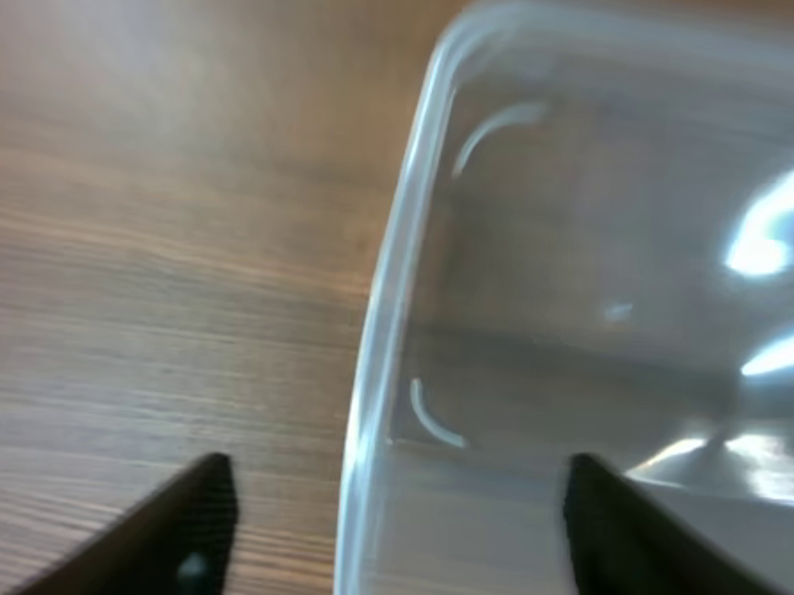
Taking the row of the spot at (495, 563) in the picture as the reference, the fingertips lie above it.
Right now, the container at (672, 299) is 18.3 centimetres from the gripper tips.
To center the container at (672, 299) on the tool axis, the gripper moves 11.1 centimetres right and 4.1 centimetres down.
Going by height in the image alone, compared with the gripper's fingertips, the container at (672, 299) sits higher.
